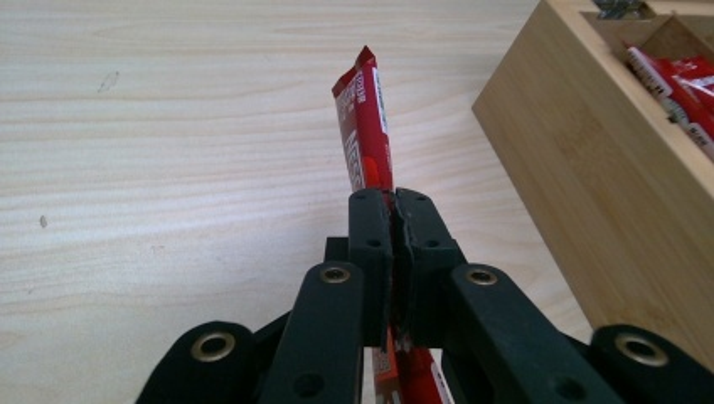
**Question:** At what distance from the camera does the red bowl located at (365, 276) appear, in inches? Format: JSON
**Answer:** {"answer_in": null}

**Question:** Where in the image do you see a pale wooden table, and how far from the camera (in inches)? Format: JSON
**Answer:** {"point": [169, 127], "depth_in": 7.1}

**Question:** For the log: distance between point (625, 303) and point (455, 169), in inches? Format: JSON
**Answer:** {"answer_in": 3.8}

**Question:** Find the depth of point (21, 231). (in inches) Format: JSON
**Answer:** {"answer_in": 5.5}

